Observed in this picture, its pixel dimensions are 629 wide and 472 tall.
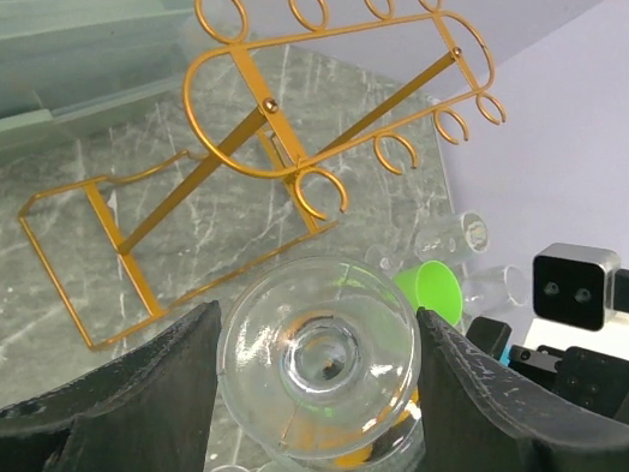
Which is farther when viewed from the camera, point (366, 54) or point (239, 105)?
point (366, 54)

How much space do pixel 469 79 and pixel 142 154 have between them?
37.5 cm

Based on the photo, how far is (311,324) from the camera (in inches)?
5.41

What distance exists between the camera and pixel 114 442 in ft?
0.25

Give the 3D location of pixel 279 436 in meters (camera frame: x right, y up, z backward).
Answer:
(-0.009, -0.050, -0.129)

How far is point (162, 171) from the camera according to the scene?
2.048 feet

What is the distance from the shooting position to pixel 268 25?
2.580 ft

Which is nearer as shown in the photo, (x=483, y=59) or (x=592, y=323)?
(x=592, y=323)

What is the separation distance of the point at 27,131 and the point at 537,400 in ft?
1.47

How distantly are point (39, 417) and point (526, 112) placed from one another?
0.96 m

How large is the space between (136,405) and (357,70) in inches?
34.82

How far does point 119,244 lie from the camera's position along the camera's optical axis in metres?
0.51

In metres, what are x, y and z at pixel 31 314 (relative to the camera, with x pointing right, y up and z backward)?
(-0.265, -0.074, -0.498)

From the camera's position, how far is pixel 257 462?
0.58m

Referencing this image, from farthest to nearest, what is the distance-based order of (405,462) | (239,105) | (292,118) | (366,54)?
(366,54) > (292,118) > (239,105) > (405,462)

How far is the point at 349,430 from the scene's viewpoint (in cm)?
12.7

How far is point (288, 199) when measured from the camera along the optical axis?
727 mm
